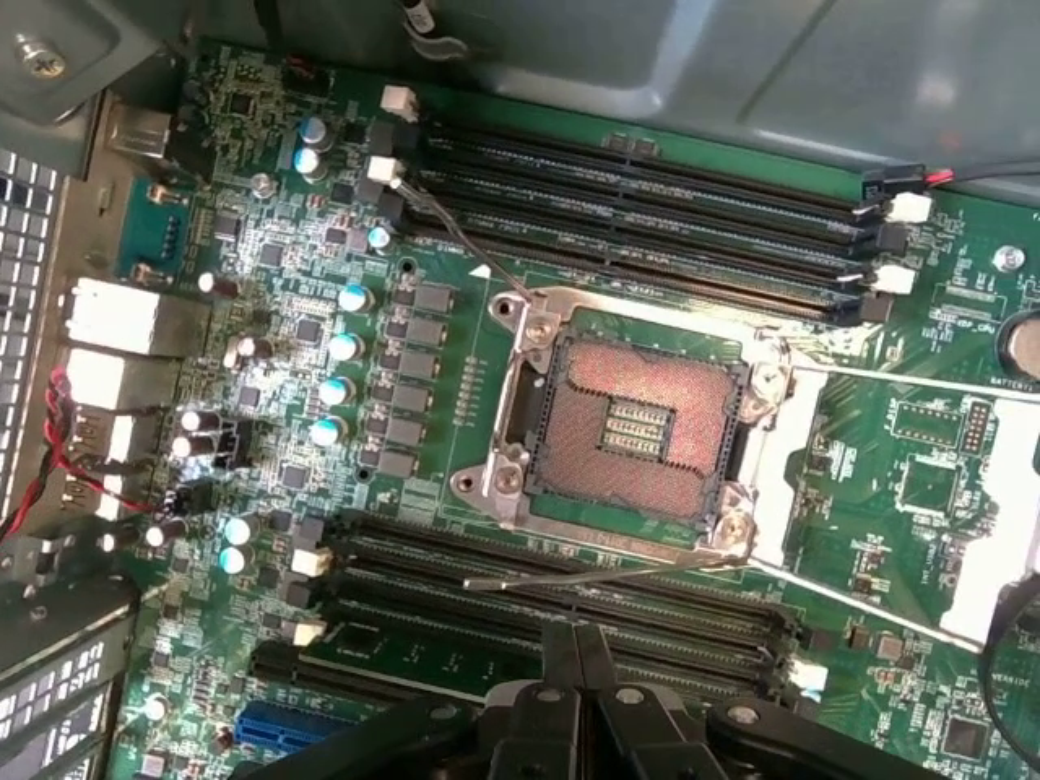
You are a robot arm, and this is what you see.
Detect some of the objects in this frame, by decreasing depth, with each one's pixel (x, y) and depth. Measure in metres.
1. green motherboard: [369, 356]; 0.202 m
2. cylindrical capacitor: [264, 186]; 0.199 m
3. cylindrical capacitor: [233, 561]; 0.196 m
4. cylindrical capacitor: [239, 530]; 0.196 m
5. blue PCIe slot: [260, 723]; 0.196 m
6. cylindrical capacitor: [327, 431]; 0.194 m
7. cylindrical capacitor: [333, 390]; 0.194 m
8. cylindrical capacitor: [200, 421]; 0.194 m
9. metal screw: [1008, 259]; 0.194 m
10. cylindrical capacitor: [348, 346]; 0.193 m
11. cylindrical capacitor: [158, 535]; 0.193 m
12. cylindrical capacitor: [355, 298]; 0.193 m
13. cylindrical capacitor: [184, 446]; 0.192 m
14. cylindrical capacitor: [307, 161]; 0.192 m
15. cylindrical capacitor: [314, 132]; 0.192 m
16. cylindrical capacitor: [247, 346]; 0.191 m
17. cylindrical capacitor: [208, 283]; 0.190 m
18. metal screw: [743, 714]; 0.099 m

